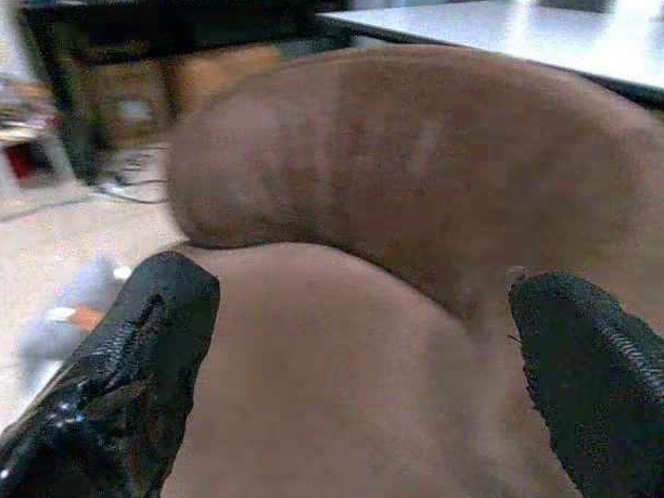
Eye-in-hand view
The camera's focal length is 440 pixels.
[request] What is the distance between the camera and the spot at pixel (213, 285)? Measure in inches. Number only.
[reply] 3.8
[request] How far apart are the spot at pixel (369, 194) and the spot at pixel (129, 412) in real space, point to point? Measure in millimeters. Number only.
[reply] 729
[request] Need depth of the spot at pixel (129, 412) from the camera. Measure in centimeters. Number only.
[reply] 6.1
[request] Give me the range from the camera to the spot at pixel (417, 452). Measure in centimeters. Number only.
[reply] 51.6
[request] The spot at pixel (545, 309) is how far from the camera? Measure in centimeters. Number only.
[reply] 9.0
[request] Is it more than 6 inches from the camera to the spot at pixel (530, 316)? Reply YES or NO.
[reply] NO.
